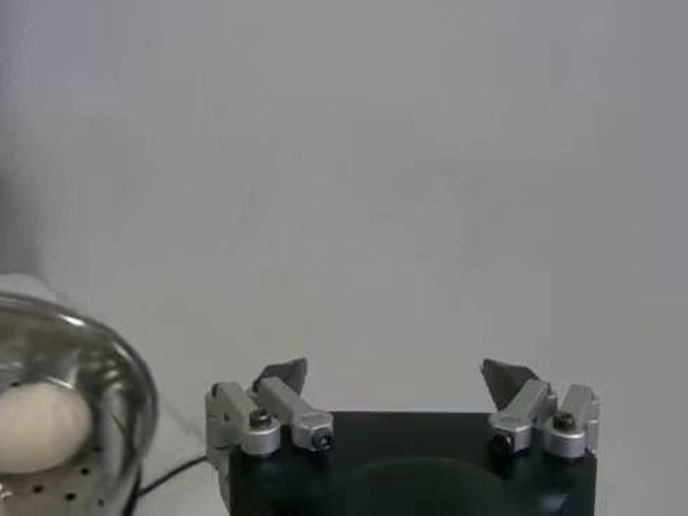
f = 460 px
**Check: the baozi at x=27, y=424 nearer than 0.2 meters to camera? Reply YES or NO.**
NO.

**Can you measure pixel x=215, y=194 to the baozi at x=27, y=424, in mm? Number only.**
327

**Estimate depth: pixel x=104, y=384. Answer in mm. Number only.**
427

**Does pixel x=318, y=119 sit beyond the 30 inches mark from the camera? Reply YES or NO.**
NO.

